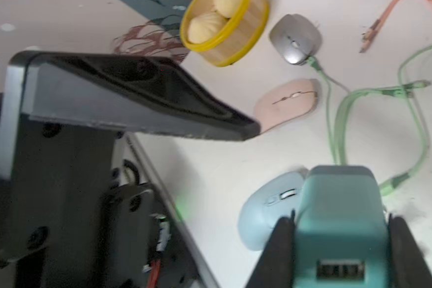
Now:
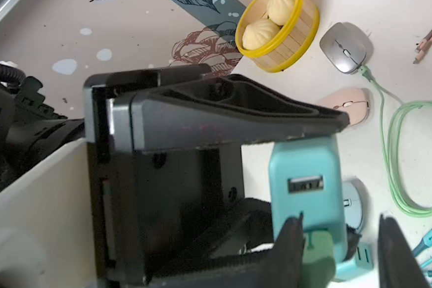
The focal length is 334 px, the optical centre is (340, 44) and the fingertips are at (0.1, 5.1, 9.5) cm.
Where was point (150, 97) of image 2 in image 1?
[50, 61]
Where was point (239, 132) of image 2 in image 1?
[138, 119]
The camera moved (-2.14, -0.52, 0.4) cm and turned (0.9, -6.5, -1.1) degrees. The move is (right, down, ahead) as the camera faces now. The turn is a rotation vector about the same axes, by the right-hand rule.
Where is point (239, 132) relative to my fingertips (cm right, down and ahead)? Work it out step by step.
Match in image 1: (138, 119)
Lens distortion: small
Without the rotation = (138, 119) rotated by (-0.9, 6.5, 1.1) degrees = (185, 117)
Parallax in x = 185 - 239 = -54 px
Pixels from centre = 185 - 340 = -155 px
Depth = (focal length * move right - pixels from centre * move ahead) / parallax = (334 * (-2.14) - (-155) * 0.4) / (-54) = (-714.76 - (-62)) / (-54) = -652.76 / (-54) = 12.1 cm
Right of the camera ≈ -3.7 cm
Down from the camera ≈ 3.0 cm
From the fingertips = (right, down, depth) - fingertips = (-3.7, 3.0, 12.1) - (0.1, 5.1, 9.5) = (-3.8, -2.1, 2.6) cm
Between the fingers? no
